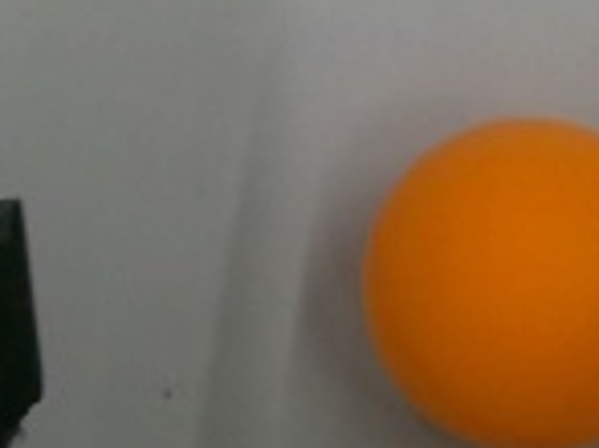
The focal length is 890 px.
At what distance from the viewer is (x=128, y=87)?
141 mm

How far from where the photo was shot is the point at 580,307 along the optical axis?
3.66 inches

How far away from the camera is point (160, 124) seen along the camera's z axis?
0.140 metres

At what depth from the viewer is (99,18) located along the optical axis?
14.2 cm

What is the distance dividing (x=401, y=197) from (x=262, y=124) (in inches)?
1.60

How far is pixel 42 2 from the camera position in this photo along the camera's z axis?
0.471ft

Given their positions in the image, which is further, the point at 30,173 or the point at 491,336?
the point at 30,173

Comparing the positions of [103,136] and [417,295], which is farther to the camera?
[103,136]

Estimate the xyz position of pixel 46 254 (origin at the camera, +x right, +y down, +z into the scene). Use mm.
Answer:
(-39, 5, 143)

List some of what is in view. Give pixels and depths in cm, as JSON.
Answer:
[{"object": "orange ball", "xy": [535, 283], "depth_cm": 9.3}]

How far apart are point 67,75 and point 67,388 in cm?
4.9

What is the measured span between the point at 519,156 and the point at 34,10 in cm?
8.5

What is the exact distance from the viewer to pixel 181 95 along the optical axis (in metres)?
0.140

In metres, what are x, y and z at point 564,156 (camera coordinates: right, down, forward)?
(0.030, -0.008, 0.097)

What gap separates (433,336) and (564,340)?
0.046 feet

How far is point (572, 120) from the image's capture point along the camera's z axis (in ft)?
0.425

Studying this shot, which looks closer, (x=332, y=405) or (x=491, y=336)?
(x=491, y=336)

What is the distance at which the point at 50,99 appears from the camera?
0.143m
